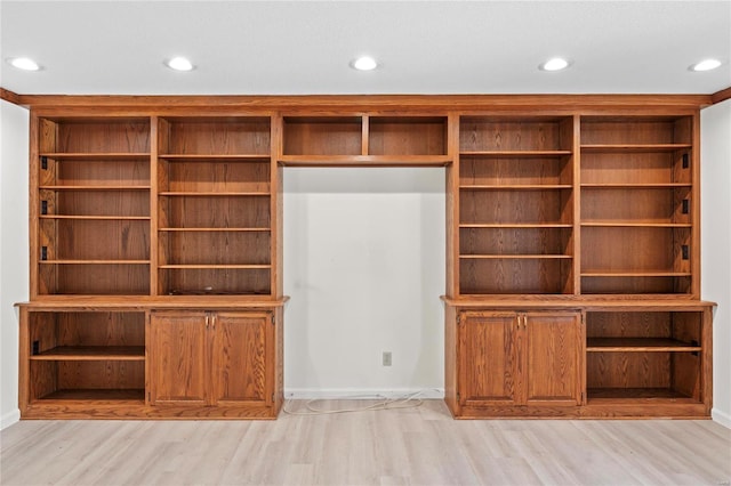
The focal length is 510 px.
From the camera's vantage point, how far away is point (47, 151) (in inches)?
147

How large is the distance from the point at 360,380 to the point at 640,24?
118 inches

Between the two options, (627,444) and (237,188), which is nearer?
(627,444)

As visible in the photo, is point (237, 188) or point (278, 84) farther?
point (237, 188)

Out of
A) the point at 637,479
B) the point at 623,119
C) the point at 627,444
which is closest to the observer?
the point at 637,479

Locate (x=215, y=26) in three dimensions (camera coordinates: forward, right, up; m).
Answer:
(2.39, -0.71, 1.02)

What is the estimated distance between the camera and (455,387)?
3549 millimetres

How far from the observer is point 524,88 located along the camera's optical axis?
3.36 m

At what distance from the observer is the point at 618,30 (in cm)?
243

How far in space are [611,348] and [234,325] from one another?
2.63 meters

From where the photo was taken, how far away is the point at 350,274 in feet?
13.2

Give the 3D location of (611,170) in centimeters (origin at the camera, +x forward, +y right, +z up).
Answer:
(389, 189, 56)

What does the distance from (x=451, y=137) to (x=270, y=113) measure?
1.30 metres

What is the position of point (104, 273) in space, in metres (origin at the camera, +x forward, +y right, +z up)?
(3.89, -2.00, -0.23)

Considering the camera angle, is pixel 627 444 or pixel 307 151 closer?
pixel 627 444

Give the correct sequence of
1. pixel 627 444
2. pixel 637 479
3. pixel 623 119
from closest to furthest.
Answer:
1. pixel 637 479
2. pixel 627 444
3. pixel 623 119

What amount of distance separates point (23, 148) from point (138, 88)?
995 millimetres

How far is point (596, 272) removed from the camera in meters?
3.85

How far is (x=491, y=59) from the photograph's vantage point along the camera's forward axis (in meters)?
2.83

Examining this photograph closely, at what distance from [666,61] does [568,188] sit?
1.05 metres

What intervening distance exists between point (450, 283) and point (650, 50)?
1.90 m

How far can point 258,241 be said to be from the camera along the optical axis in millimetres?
3906

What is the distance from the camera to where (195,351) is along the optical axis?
11.5ft
